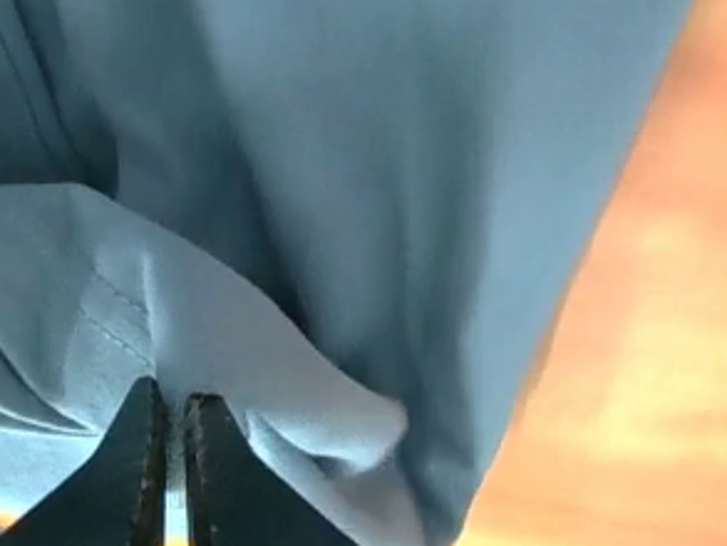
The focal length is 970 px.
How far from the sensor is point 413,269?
7.58 inches

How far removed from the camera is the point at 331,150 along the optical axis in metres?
0.177

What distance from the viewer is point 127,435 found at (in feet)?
0.365

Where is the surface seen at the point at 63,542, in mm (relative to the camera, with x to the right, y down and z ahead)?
(-26, 23, 80)

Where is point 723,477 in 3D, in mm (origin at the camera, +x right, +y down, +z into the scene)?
(86, 50, 254)

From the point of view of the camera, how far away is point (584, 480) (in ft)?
0.883

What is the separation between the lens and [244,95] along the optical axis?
0.173 metres

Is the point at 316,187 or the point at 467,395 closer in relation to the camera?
the point at 316,187

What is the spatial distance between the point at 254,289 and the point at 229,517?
0.097 m

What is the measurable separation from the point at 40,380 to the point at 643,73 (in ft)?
0.379

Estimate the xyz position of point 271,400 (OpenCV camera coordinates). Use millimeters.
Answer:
(-16, 22, 169)

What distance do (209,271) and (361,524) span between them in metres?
0.073

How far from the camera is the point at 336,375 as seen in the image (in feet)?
0.636

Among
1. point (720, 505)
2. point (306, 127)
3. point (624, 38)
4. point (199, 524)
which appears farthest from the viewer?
point (720, 505)

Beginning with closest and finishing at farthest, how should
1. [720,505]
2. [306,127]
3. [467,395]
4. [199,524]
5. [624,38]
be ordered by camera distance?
1. [199,524]
2. [624,38]
3. [306,127]
4. [467,395]
5. [720,505]

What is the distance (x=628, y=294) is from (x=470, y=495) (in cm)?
5.8

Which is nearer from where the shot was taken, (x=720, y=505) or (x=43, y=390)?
(x=43, y=390)

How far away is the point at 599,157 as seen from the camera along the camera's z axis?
0.171m

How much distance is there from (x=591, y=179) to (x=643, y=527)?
0.141 metres

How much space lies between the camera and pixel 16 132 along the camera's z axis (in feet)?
0.630

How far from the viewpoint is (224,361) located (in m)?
0.158

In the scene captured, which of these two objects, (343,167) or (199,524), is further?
(343,167)

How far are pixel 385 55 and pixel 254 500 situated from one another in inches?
3.61
